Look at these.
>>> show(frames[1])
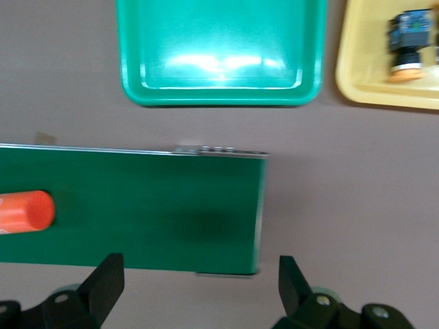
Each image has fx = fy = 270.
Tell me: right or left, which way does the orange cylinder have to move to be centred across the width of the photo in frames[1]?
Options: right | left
right

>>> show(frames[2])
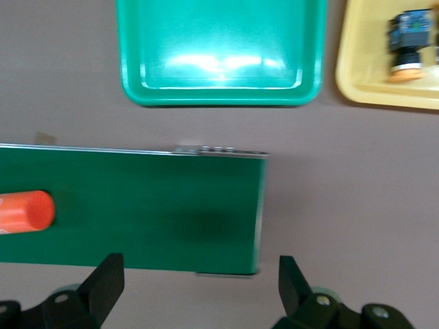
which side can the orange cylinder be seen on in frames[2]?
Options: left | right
left

